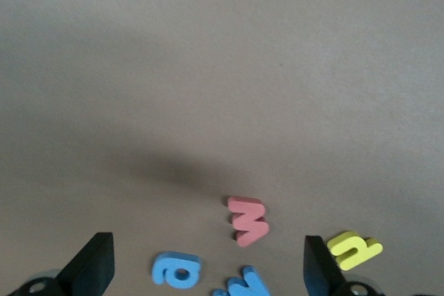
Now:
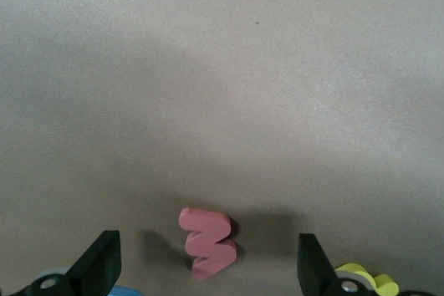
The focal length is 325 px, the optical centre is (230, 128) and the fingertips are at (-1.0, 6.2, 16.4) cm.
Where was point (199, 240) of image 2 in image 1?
[242, 219]
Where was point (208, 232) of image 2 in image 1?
[249, 213]
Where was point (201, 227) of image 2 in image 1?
[243, 209]
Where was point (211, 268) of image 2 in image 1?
[251, 238]
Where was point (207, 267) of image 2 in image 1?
[248, 237]
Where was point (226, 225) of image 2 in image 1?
[261, 207]
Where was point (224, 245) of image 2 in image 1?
[260, 222]
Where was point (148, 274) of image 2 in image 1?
[205, 244]
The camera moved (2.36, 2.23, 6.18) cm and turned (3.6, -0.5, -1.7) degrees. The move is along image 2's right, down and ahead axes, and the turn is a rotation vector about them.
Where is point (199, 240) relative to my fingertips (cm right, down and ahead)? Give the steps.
Match in image 1: (242, 219)
Lens distortion: small
With the camera's turn undone = (242, 219) rotated by (-3.6, 0.5, 1.7) degrees = (242, 242)
Disparity in x = 242 − 199 = 43 px
Pixels from centre = 242 − 230 = 12 px
Depth = (focal length × move right − pixels from centre × move ahead) / disparity = (325 × 2.36 − 12 × 6.18) / 43 = (767 − 74.16) / 43 = 692.84 / 43 = 16.1 cm
Right of the camera = (x − centre x) × depth / focal length = (199 − 230) × 16.1 / 325 = -1.5 cm
Down from the camera = (y − centre y) × depth / focal length = (240 − 128) × 16.1 / 325 = 5.5 cm
Offset = (right, down, depth) − fingertips = (-1.5, 5.5, 16.1) − (-1.0, 6.2, 16.4) = (-0.5, -0.7, -0.3) cm
Would the fingertips close on that exact spot? yes
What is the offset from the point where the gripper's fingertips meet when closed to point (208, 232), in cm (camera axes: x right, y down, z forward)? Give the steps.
Match in image 1: (249, 213)
Lens distortion: small
With the camera's turn undone = (249, 213) rotated by (-3.6, 0.5, 1.7) degrees = (249, 236)
Disparity in x = 249 − 208 = 41 px
Pixels from centre = 249 − 230 = 19 px
Depth = (focal length × move right − pixels from centre × move ahead) / disparity = (325 × 2.36 − 19 × 6.18) / 41 = (767 − 117.42) / 41 = 649.58 / 41 = 15.8 cm
Right of the camera = (x − centre x) × depth / focal length = (208 − 230) × 15.8 / 325 = -1.1 cm
Down from the camera = (y − centre y) × depth / focal length = (232 − 128) × 15.8 / 325 = 5.1 cm
Offset = (right, down, depth) − fingertips = (-1.1, 5.1, 15.8) − (-1.0, 6.2, 16.4) = (-0.1, -1.1, -0.6) cm
Would the fingertips close on that exact spot? maybe
